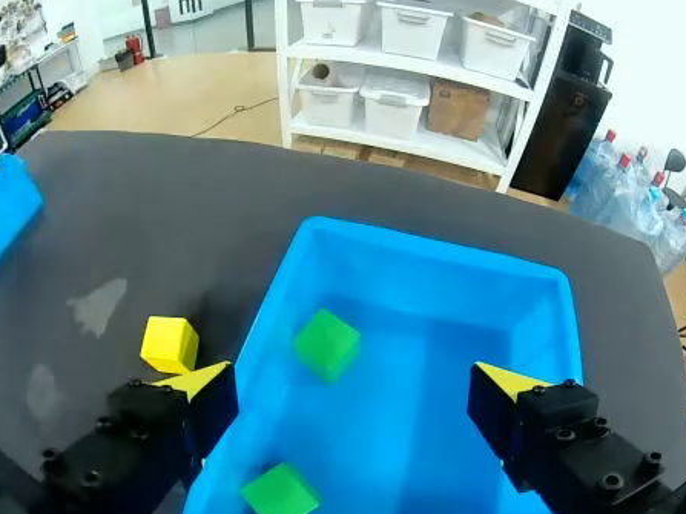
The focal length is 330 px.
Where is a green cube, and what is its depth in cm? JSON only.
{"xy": [326, 345], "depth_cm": 18.1}
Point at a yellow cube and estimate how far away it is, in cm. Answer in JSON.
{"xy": [168, 349], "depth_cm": 17.1}
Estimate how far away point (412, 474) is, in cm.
16.0
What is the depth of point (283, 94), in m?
1.347
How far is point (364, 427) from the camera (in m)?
0.178
